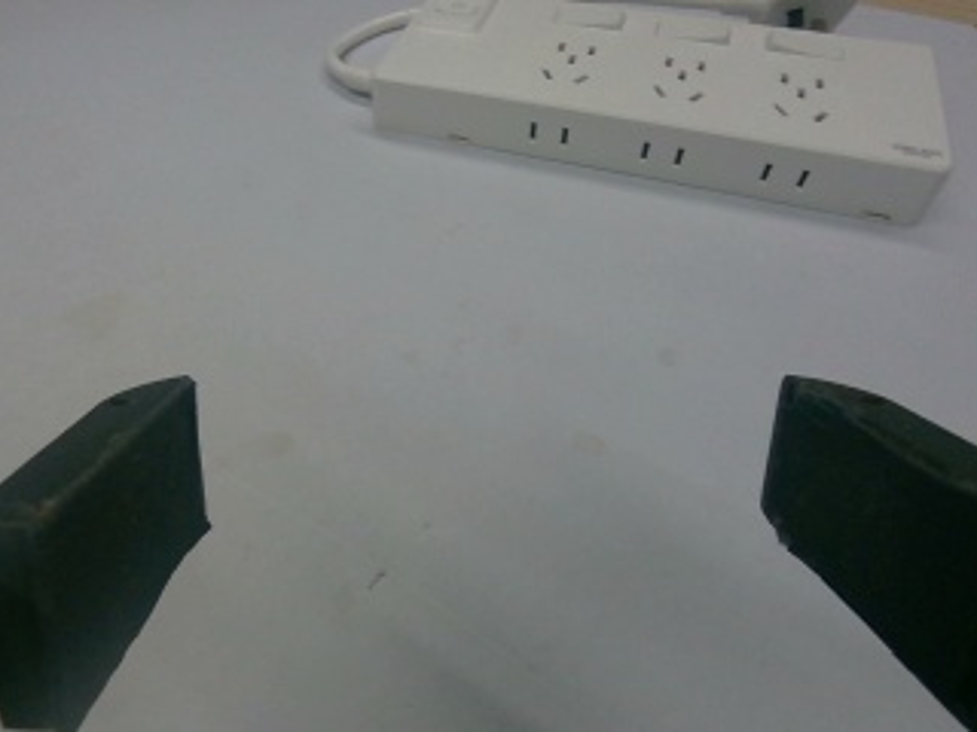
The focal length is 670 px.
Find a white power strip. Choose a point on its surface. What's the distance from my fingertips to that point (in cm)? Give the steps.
Where the fingertips would meet: pixel (472, 403), depth ≈ 11.2 cm
White power strip: pixel (783, 114), depth ≈ 24.2 cm
Forward = object depth − fingertip depth = 24.2 − 11.2 = 13.0 cm
Right of the fingertips ≈ 12.4 cm
Down from the fingertips ≈ -9.9 cm
Total distance = √(forward² + right² + down²) = √(13.0² + 12.4² + (-9.9)²) = 20.5 cm
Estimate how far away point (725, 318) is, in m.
0.215
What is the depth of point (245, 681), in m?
0.153
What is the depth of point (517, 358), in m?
0.208
